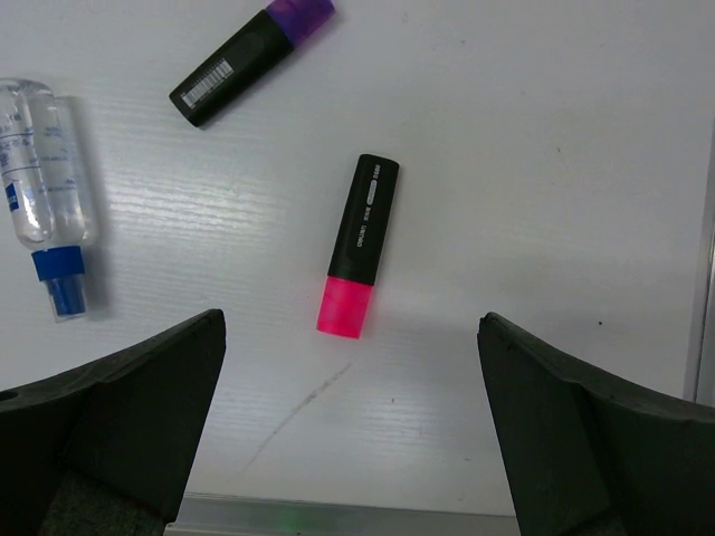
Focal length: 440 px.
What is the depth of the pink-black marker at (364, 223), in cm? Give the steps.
Real size: about 10.3 cm
Endpoints: (337, 334), (381, 157)
Size in pixels = sqrt((381 - 337)^2 + (334 - 157)^2) = 182 px
Distance from the camera = focal length * real size / size in pixels = 440 * 10.3 / 182 = 24.9 cm
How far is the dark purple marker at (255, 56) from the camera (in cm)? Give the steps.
Real size: about 2.6 cm
Endpoints: (235, 33), (268, 70)
Size in pixels = sqrt((268 - 235)^2 + (70 - 33)^2) = 50 px
Distance from the camera = focal length * real size / size in pixels = 440 * 2.6 / 50 = 22.9 cm
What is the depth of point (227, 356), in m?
0.261
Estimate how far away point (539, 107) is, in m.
0.261
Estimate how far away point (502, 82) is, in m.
0.260
